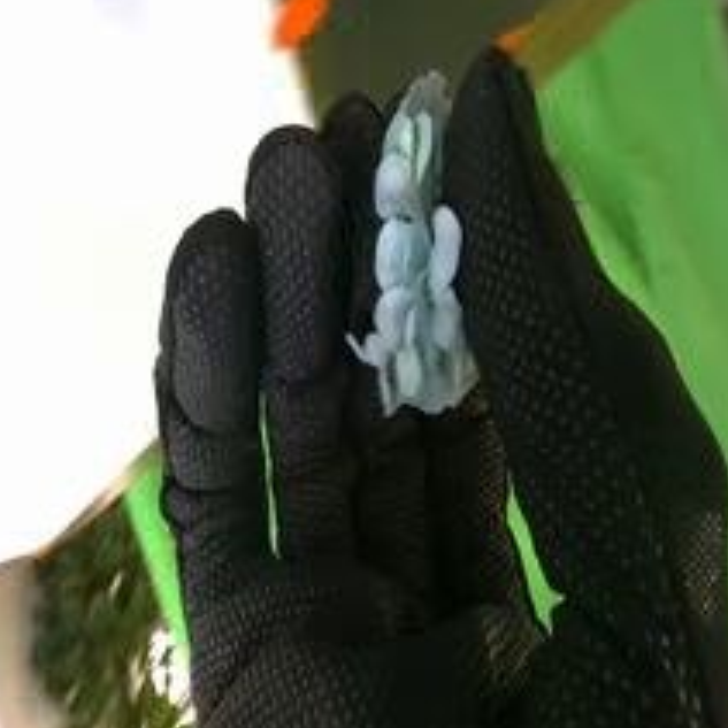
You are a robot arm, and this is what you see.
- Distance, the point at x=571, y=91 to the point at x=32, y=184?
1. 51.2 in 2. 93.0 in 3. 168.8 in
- 1
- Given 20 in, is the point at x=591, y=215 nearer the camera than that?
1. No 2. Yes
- 1
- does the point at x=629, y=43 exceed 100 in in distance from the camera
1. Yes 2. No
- 2
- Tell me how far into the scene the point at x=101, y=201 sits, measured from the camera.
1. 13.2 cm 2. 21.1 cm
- 1
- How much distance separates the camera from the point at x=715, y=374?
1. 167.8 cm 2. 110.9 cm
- 2
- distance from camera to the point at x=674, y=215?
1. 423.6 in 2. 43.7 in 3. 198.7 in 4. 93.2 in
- 2
